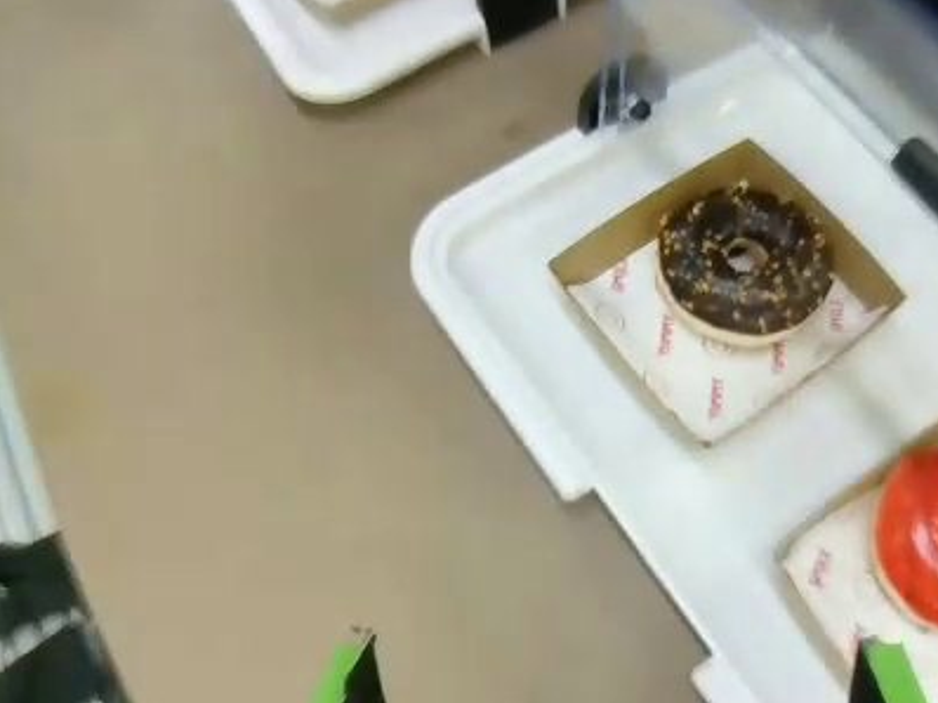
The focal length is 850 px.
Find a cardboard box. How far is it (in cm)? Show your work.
Position in the image: (632, 230)
Opposite edges: (621, 362), (829, 211)
Size in pixels = √((829 − 621)² + (362 − 211)²) = 257 px
Physical size ≈ 14.1 cm
Distance from the camera = focal length × physical size / size in pixels = 850 × 14.1 / 257 = 46.6 cm
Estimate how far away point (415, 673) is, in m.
0.40
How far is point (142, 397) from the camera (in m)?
0.44
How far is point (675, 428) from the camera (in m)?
0.43
